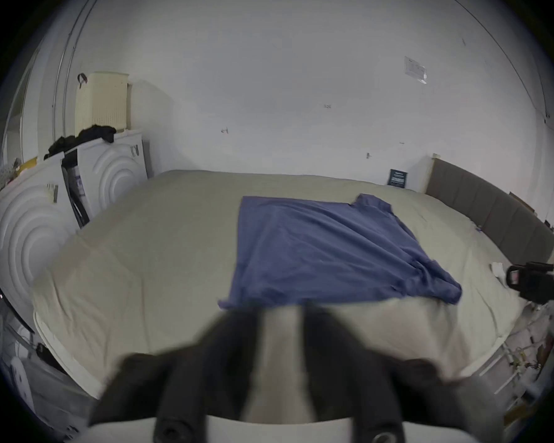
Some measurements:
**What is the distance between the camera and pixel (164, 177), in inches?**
37.1

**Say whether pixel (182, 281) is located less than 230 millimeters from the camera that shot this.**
no

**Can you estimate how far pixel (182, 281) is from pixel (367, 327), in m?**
0.370

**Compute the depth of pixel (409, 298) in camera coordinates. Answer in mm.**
294

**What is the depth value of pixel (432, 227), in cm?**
57.6

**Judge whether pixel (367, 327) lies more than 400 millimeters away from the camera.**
no

